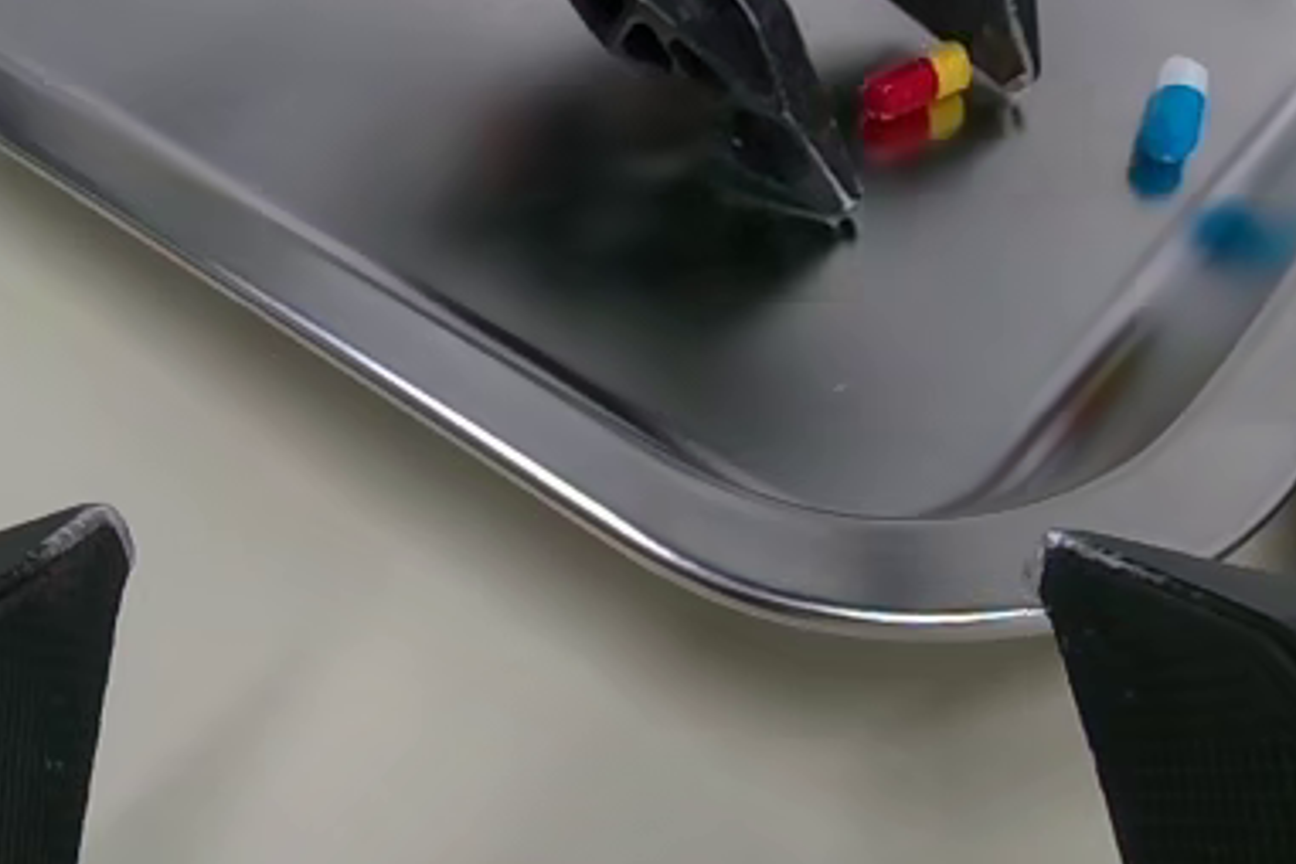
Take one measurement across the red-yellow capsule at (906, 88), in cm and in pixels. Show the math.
Real size ≈ 1.8 cm
Edge pixels: (866, 107), (971, 60)
Size in pixels = √((971 − 866)² + (107 − 60)²) = 115 px
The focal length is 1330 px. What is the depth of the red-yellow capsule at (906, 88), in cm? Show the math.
Depth = focal length × real size ÷ size in pixels = 1330 × 1.8 ÷ 115 = 20.8 cm
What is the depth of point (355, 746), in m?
0.15
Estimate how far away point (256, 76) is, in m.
0.23
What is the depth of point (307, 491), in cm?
17.6
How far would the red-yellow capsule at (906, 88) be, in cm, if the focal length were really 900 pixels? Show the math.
Depth = focal length × real size ÷ size in pixels = 900 × 1.8 ÷ 115 = 14.1 cm
